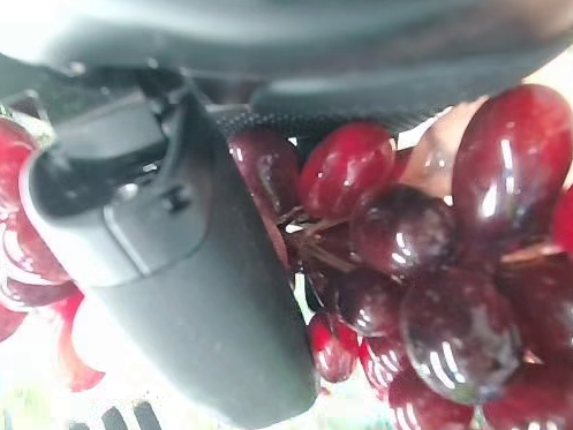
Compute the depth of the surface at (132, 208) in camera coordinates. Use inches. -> 1.6 inches
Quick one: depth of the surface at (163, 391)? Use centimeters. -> 5.7 centimeters
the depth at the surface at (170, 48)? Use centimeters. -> 4.0 centimeters
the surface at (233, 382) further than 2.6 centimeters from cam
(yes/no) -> yes
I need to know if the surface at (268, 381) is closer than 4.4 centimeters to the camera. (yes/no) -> no
